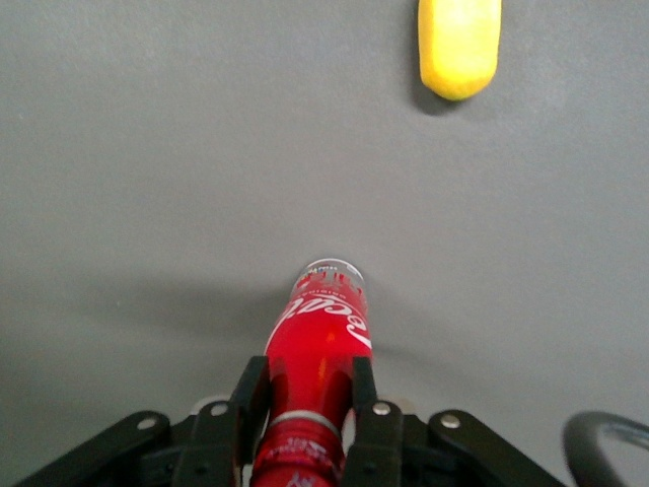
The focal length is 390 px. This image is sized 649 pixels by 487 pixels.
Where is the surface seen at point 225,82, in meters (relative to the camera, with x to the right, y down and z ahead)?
(-0.073, -0.113, 0.273)

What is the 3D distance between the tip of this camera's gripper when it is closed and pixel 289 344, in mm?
16

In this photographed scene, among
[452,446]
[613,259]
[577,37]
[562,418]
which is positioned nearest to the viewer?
[452,446]

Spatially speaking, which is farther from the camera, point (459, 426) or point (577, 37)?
point (577, 37)

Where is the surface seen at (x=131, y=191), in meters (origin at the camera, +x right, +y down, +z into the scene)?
(-0.147, -0.039, 0.289)

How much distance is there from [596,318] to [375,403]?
25.9cm

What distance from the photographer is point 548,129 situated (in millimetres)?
268

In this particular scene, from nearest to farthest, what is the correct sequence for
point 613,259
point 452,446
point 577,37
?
point 452,446, point 577,37, point 613,259

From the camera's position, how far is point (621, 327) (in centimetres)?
29.0

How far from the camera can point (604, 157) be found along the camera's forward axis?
27.0 centimetres

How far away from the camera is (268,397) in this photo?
0.467ft

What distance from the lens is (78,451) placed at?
96 millimetres

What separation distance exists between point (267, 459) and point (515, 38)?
0.29 m

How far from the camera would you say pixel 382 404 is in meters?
0.11

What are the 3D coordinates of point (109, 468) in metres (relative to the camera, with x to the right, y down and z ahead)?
(-0.052, 0.053, 0.091)

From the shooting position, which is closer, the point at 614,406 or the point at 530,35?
the point at 530,35

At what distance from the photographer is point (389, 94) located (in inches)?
10.60

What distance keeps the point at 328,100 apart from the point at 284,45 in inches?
1.88

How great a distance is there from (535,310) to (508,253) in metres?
0.05

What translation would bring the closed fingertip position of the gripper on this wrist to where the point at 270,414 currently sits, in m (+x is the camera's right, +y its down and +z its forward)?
(-0.010, 0.005, -0.023)

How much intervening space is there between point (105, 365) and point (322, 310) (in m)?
0.23

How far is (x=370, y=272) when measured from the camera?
292 mm

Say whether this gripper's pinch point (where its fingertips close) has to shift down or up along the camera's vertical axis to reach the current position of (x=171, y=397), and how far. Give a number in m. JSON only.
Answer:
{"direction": "down", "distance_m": 0.072}

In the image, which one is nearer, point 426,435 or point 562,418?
point 426,435

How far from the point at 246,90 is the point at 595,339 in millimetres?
316

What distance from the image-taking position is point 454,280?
0.29 meters

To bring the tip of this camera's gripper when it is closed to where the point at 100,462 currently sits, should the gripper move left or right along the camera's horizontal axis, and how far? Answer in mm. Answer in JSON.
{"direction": "left", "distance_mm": 44}
